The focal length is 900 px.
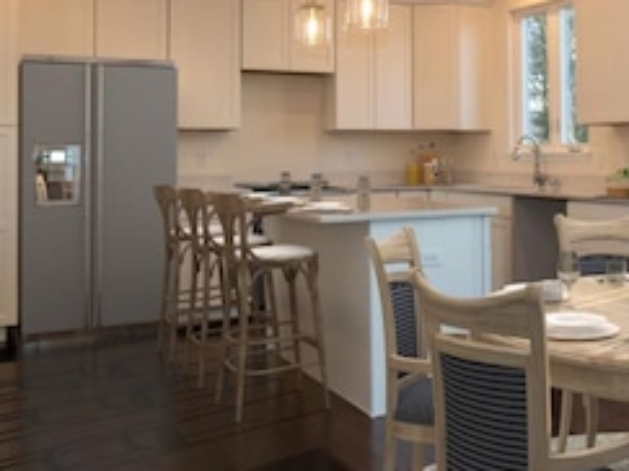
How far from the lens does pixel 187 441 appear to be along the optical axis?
12.9 ft

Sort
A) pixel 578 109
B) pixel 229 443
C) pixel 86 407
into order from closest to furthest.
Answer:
pixel 229 443
pixel 86 407
pixel 578 109

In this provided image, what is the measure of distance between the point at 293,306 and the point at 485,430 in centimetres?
278

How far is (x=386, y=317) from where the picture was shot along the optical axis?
2.76m

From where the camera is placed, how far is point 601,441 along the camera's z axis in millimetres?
3416

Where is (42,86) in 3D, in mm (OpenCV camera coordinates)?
(-1639, -934, 5972)

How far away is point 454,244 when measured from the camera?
4.30 meters

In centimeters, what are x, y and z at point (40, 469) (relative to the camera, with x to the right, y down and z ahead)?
(-101, 88, 374)

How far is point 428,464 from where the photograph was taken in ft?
11.5

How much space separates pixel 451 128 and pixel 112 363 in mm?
3260

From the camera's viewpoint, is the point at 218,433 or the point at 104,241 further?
the point at 104,241

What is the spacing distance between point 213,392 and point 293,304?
1.91 feet

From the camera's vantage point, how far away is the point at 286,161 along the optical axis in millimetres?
7361

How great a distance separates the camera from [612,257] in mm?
3532

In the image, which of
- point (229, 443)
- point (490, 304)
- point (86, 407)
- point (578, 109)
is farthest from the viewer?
point (578, 109)

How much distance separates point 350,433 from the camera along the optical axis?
3.86 m

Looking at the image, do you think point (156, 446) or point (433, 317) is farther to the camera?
point (156, 446)

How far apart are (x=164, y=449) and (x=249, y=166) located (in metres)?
3.65

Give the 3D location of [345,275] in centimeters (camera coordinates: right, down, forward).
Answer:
(16, 19, 429)

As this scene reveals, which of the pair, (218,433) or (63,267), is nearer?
(218,433)

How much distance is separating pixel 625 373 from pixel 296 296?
3.02 metres

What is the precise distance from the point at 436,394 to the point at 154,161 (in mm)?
4469

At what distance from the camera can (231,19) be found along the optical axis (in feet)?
22.1
